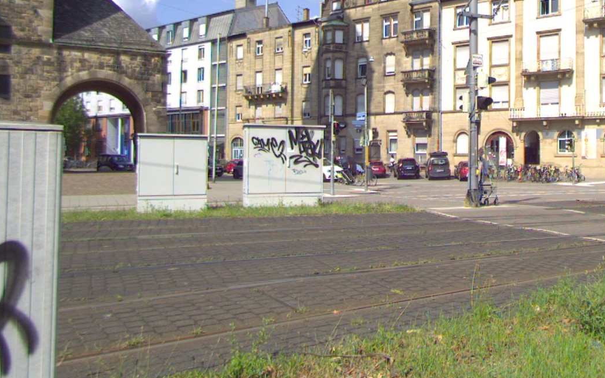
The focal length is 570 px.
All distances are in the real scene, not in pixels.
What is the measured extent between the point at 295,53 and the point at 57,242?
181ft

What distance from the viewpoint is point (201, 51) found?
74.5 metres

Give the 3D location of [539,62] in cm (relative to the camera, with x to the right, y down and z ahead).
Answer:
(1909, -974, 4345)

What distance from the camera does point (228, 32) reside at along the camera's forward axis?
70299mm

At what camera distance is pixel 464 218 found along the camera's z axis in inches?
473

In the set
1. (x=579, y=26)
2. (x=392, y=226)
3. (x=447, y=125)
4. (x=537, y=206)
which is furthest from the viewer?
(x=447, y=125)

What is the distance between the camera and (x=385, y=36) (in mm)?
54039

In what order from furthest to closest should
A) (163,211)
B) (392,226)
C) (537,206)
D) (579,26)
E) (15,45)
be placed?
(579,26)
(15,45)
(537,206)
(163,211)
(392,226)

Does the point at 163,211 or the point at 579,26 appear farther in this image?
the point at 579,26

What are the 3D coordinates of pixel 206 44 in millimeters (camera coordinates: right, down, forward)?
(-12013, -17644, 74028)

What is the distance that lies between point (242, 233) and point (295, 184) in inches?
201

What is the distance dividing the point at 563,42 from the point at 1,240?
42.3 metres

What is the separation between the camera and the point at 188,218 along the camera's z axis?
12.5 m

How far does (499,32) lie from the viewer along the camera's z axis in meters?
45.6

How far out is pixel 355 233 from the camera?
32.8ft

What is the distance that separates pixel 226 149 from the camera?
2820 inches

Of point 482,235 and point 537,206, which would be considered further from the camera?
point 537,206

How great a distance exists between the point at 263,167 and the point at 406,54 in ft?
134

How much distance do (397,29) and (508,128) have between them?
14.8 metres

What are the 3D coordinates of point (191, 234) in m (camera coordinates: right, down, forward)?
(-1.82, 0.72, 10.17)

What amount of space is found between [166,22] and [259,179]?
7060cm

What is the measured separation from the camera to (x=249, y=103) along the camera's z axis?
2660 inches

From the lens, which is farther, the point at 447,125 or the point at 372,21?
the point at 372,21
